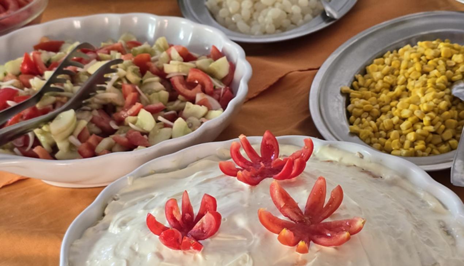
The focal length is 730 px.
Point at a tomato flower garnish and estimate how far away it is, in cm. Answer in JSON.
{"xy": [309, 219], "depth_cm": 56.3}
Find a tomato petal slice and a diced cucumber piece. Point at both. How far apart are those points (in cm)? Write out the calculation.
Tomato petal slice: pixel (316, 199), depth ≈ 56.6 cm
Diced cucumber piece: pixel (63, 125), depth ≈ 74.6 cm
Difference across the image ≈ 24.4 cm
Depth difference = 74.6 - 56.6 = 18.0 cm
Distance = √(difference across the image² + depth difference²) = √(24.4² + 18.0²) = 30.3 cm
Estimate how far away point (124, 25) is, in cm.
98.7
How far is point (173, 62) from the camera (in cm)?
84.3
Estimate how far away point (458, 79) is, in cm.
82.0
